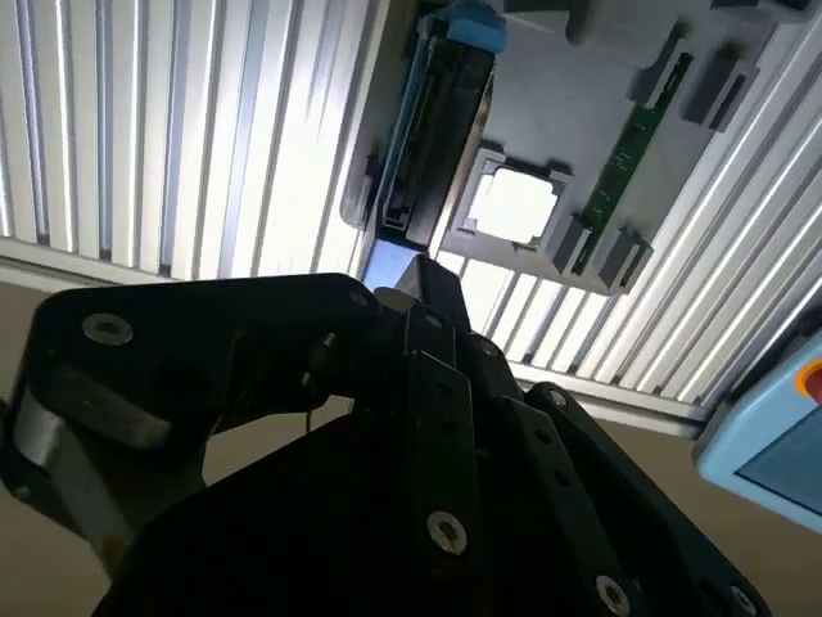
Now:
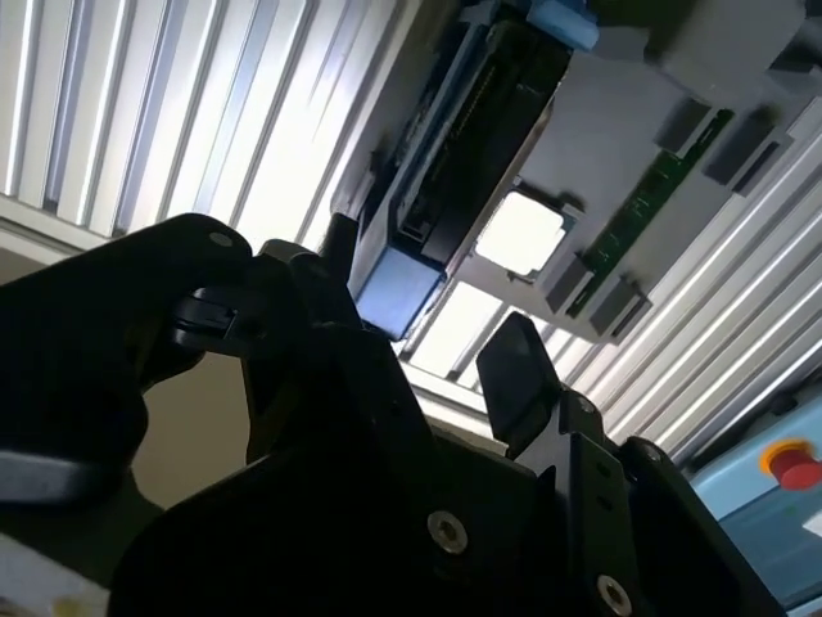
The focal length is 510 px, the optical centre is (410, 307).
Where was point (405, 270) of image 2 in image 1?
[394, 256]
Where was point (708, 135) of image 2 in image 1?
[674, 82]
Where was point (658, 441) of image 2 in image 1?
[691, 380]
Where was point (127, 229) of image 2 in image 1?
[170, 264]
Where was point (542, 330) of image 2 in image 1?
[556, 292]
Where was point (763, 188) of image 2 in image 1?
[745, 119]
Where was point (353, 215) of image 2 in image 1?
[359, 217]
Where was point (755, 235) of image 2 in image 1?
[748, 167]
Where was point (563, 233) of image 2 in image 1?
[555, 198]
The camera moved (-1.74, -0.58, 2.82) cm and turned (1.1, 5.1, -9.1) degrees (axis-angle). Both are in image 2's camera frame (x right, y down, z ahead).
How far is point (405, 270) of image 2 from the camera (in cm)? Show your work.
Match in image 1: (394, 256)
Lens distortion: small
With the camera's turn undone = (394, 256) rotated by (-1.1, -5.1, 9.1) degrees = (356, 260)
Shift in x = 356 − 405 = -49 px
Pixels from centre = 356 − 410 = -54 px
Depth = (focal length × move right − pixels from centre × move ahead) / shift = (510 × (-1.74) − (-54) × 2.82) / (-49) = (-887.4 − (-152.28)) / (-49) = -735.12 / (-49) = 15.0 cm
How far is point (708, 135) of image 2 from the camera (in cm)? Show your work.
Match in image 1: (674, 82)
Lens distortion: small
With the camera's turn undone = (674, 82) rotated by (-1.1, -5.1, 9.1) degrees = (647, 142)
Shift in x = 647 − 708 = -61 px
Pixels from centre = 647 − 410 = 237 px
Depth = (focal length × move right − pixels from centre × move ahead) / shift = (510 × (-1.74) − 237 × 2.82) / (-61) = (-887.4 − 668.34) / (-61) = -1555.74 / (-61) = 25.5 cm
